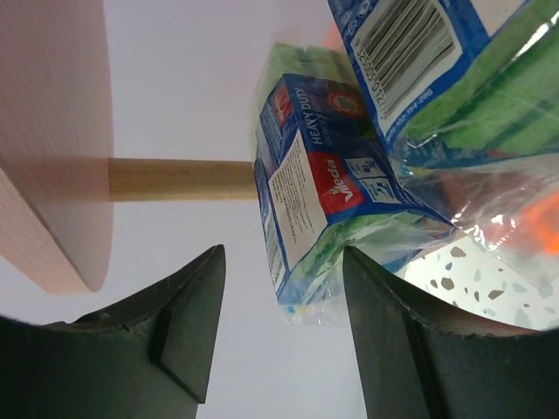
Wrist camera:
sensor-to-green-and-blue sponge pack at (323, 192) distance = 12.7 cm
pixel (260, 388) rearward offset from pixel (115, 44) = 16.4 cm
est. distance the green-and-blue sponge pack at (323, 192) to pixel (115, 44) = 28.7 cm
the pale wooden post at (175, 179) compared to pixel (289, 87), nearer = Pixel (289, 87)
